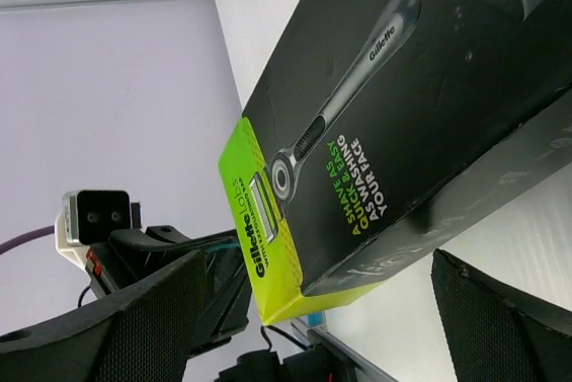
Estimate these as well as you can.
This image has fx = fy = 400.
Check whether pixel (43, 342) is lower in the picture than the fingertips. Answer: yes
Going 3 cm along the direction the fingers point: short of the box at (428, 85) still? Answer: no
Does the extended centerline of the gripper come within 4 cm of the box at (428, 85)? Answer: no
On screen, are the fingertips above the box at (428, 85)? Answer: no
